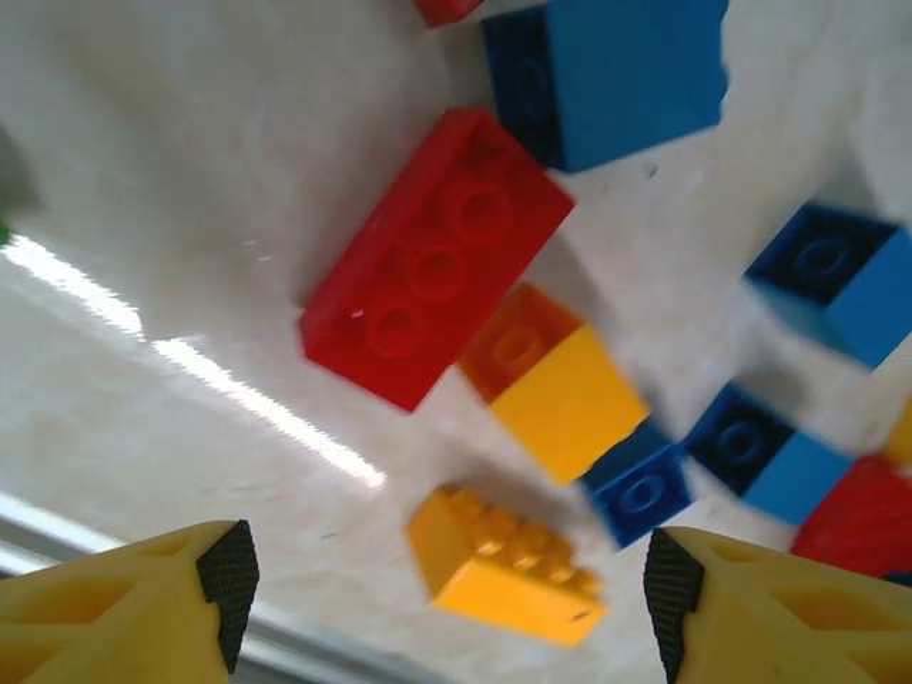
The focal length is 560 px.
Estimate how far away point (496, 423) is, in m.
0.175
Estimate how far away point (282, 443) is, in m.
0.155
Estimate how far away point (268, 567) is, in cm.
17.1
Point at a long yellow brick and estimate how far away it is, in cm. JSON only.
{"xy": [506, 563], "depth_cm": 16.1}
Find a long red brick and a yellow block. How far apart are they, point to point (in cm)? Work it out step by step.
Long red brick: at (435, 257), depth ≈ 12.4 cm
Yellow block: at (567, 399), depth ≈ 13.9 cm
Difference in the image plane ≈ 4.6 cm
Depth difference = 13.9 - 12.4 = 1.5 cm
Total distance = sqrt(difference in the image plane^2 + depth difference^2) = sqrt(4.6^2 + 1.5^2) = 4.8 cm
